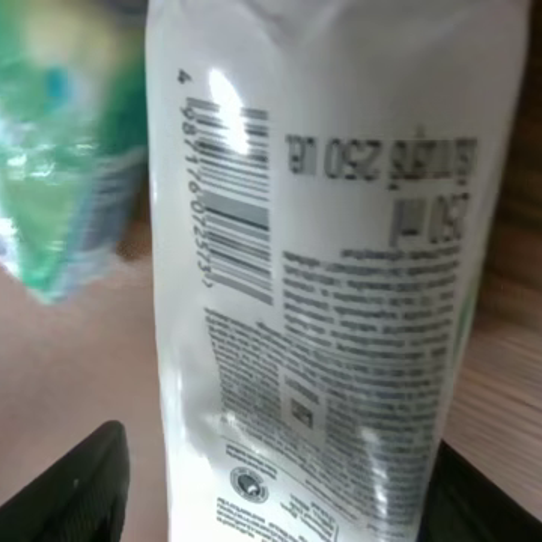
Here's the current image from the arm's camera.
Is it untrue that the barcode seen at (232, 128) is not left of the white pouch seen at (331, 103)? Answer: yes
If the camera image is displayed rotated a half-turn, which side, right or left, would the barcode be on relative to the white pouch? Answer: right
